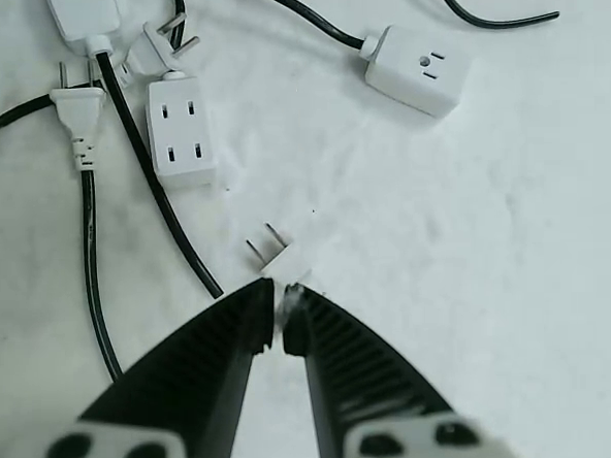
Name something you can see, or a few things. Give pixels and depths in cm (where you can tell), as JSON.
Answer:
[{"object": "black cord", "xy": [160, 189]}, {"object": "loose plug", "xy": [76, 111], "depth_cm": 22.0}, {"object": "two-prong plug", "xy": [280, 255], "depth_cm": 21.7}]

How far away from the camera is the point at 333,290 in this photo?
8.94 inches

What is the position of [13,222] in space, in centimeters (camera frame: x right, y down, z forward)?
(-13.4, -0.3, 21.3)

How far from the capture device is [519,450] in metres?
0.226

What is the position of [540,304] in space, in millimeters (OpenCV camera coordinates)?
(117, 38, 239)

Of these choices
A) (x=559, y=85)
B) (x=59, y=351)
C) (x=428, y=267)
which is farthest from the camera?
(x=559, y=85)

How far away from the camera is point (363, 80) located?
0.812ft

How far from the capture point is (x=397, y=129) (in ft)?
0.805

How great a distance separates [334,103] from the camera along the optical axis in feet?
0.798

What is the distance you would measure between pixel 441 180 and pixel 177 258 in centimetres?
13.8

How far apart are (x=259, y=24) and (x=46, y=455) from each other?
0.742ft

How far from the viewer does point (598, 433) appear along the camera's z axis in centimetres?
23.2

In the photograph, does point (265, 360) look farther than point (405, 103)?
No

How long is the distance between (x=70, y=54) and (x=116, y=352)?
14.8 centimetres

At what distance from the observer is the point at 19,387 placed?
0.202 metres

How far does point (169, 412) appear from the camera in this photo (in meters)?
0.084

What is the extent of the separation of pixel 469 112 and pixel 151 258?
0.180m
